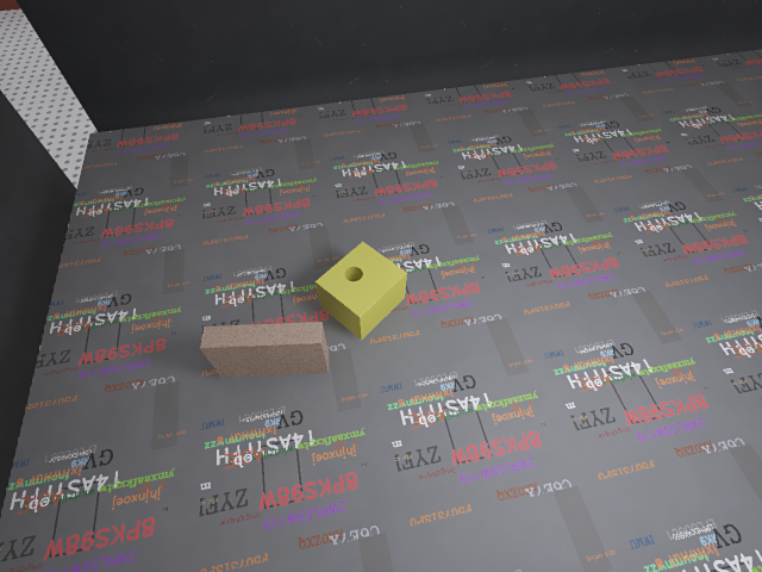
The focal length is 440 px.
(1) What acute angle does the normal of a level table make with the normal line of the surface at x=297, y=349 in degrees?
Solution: 89
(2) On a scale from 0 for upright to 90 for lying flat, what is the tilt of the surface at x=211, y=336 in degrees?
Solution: 90
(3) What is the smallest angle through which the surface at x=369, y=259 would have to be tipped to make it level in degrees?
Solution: 0
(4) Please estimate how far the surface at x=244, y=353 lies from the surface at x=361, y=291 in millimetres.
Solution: 154
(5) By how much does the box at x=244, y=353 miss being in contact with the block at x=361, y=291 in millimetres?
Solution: 41
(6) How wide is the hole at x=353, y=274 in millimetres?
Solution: 23
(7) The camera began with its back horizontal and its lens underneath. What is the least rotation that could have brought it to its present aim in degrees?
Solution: 34
